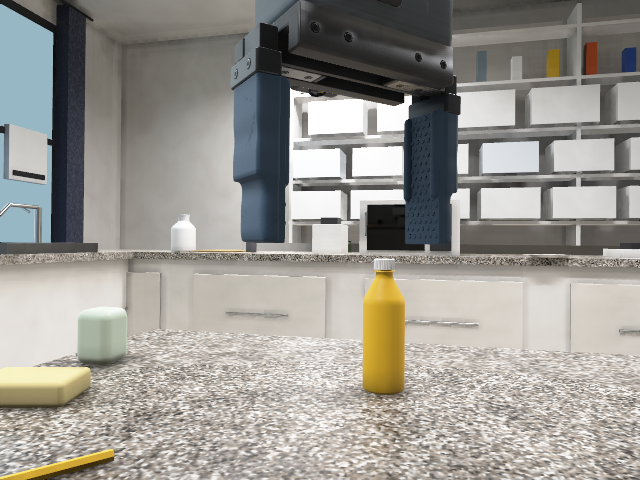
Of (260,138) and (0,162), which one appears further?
(0,162)

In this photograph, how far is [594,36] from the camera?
140.82 inches

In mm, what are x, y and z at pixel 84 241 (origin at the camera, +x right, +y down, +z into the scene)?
(-2127, 14, 4285)

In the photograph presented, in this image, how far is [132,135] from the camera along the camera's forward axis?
4747 millimetres

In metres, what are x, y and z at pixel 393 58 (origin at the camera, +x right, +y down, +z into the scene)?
(0.036, -0.089, 0.231)

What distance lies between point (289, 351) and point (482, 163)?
9.533 feet

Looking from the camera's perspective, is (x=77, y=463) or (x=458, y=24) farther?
(x=458, y=24)

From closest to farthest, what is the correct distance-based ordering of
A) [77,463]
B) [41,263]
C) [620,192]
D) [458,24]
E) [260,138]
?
[260,138] → [77,463] → [41,263] → [620,192] → [458,24]

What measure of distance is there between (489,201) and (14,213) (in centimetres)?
351.6

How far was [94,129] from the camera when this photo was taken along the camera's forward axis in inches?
173.29

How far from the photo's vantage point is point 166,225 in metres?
4.652

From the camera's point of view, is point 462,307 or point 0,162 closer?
point 462,307

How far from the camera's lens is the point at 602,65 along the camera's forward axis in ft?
11.689

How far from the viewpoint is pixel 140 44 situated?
4734 millimetres

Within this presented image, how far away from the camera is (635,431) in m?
0.572

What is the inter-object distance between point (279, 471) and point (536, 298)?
269.7 cm

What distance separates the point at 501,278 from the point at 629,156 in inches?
53.93

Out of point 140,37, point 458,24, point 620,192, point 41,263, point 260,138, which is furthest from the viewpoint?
point 140,37

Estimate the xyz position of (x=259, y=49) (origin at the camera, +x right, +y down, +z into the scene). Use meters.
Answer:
(-0.026, -0.082, 0.203)

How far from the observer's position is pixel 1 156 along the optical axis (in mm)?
3439

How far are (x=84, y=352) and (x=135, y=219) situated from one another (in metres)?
4.157

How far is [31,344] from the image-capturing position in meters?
2.613

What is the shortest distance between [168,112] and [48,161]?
1.237 metres
